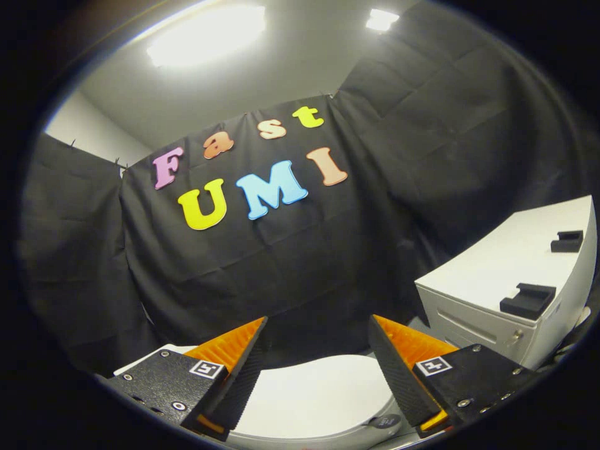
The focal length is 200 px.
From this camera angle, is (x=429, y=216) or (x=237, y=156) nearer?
(x=429, y=216)

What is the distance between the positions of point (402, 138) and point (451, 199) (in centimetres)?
44.7

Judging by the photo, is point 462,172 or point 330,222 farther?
point 330,222

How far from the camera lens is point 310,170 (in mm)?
1123

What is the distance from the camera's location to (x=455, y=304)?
0.27m

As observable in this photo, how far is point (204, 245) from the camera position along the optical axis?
991 mm

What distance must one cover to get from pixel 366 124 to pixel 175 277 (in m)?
1.49

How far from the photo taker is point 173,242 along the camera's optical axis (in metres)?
0.98

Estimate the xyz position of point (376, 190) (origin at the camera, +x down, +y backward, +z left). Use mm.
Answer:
(-220, -1059, -417)

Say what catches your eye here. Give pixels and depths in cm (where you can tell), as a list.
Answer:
- white cabinet [510, 275]
- toilet lid [317, 396]
- black cloth wall [266, 268]: 97.0 cm

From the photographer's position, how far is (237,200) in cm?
106.6

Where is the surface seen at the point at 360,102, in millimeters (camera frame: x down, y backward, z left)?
(-921, -1058, -362)

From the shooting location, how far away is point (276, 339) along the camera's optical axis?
877 mm

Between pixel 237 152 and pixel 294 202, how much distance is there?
20.87 inches

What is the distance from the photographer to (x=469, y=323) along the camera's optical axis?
22.0 cm

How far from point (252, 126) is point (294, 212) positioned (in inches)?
30.23

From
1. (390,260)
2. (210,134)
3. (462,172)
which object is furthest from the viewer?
(210,134)

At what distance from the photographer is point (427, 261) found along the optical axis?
3.102ft
